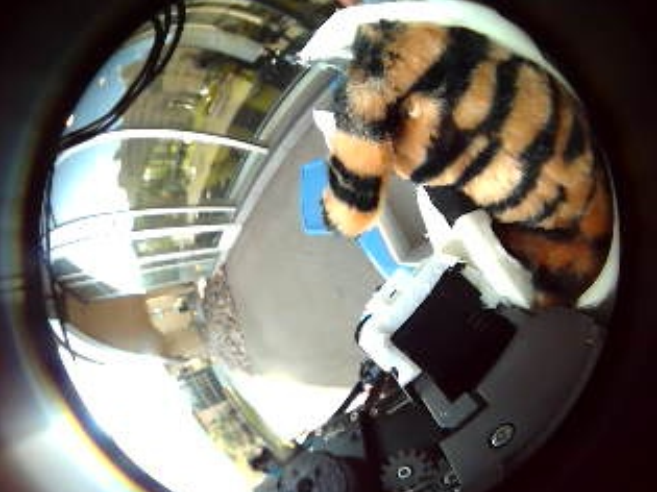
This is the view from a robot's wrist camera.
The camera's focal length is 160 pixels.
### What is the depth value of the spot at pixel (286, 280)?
6.5 feet

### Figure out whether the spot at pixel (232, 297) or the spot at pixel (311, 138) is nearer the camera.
the spot at pixel (311, 138)

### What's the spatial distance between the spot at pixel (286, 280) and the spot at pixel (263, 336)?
5.7 feet

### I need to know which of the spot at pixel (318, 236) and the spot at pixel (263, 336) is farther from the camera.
the spot at pixel (263, 336)

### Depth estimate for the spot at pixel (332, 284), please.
5.0 feet

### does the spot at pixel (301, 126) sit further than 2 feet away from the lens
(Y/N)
Y

